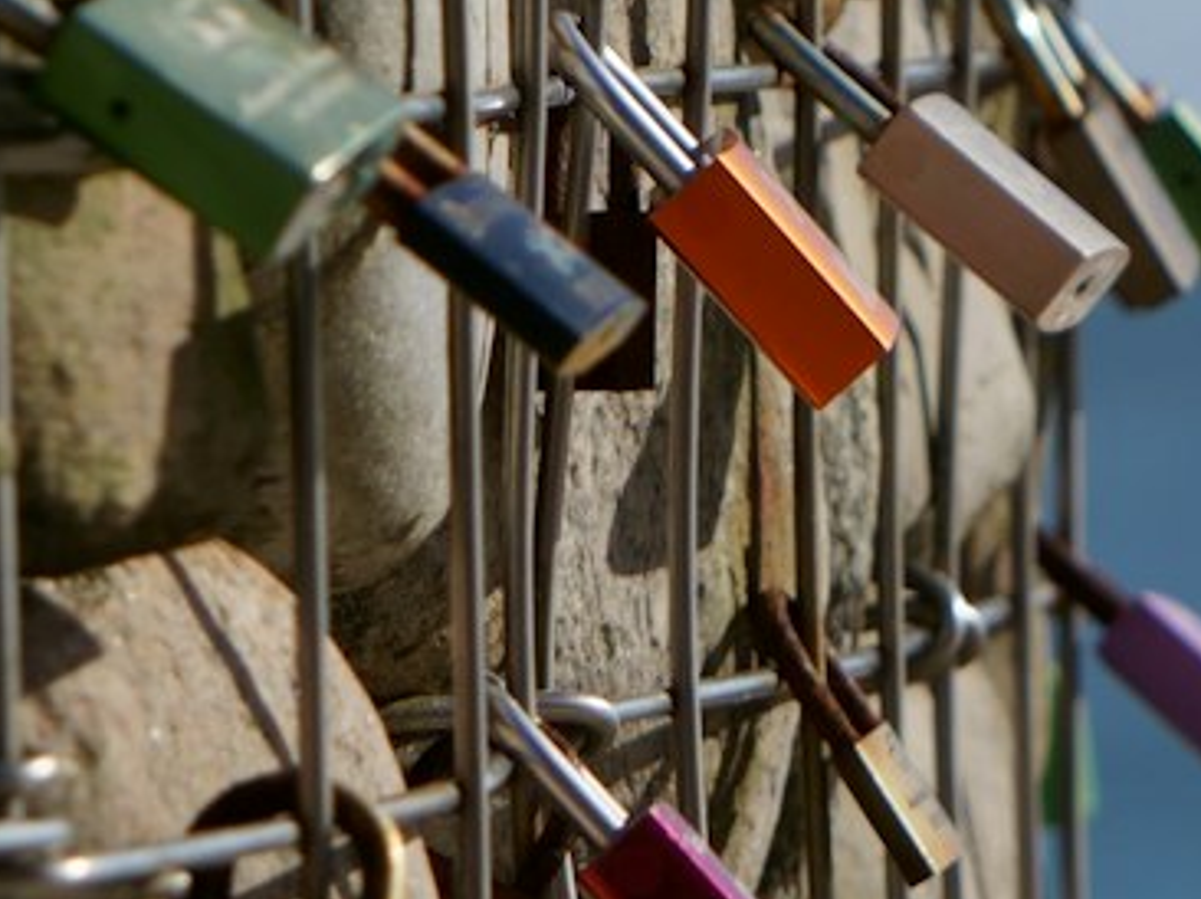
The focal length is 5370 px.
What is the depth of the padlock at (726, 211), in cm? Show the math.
Edges: (552, 27), (866, 373)
Physical size ~ 18.4 cm
Size in pixels = sqrt((866 - 552)**2 + (373 - 27)**2) = 467 px
Distance = focal length * physical size / size in pixels = 5370 * 18.4 / 467 = 211.6 cm
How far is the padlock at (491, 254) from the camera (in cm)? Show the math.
Edges: (385, 160), (616, 351)
Physical size ~ 10.0 cm
Size in pixels = sqrt((616 - 385)**2 + (351 - 160)**2) = 300 px
Distance = focal length * physical size / size in pixels = 5370 * 10.0 / 300 = 179.0 cm
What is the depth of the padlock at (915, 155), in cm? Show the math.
Edges: (758, 13), (1099, 304)
Physical size ~ 19.5 cm
Size in pixels = sqrt((1099 - 758)**2 + (304 - 13)**2) = 448 px
Distance = focal length * physical size / size in pixels = 5370 * 19.5 / 448 = 233.7 cm
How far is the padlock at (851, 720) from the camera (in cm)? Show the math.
Edges: (760, 589), (942, 878)
Physical size ~ 15.2 cm
Size in pixels = sqrt((942 - 760)**2 + (878 - 589)**2) = 342 px
Distance = focal length * physical size / size in pixels = 5370 * 15.2 / 342 = 238.7 cm
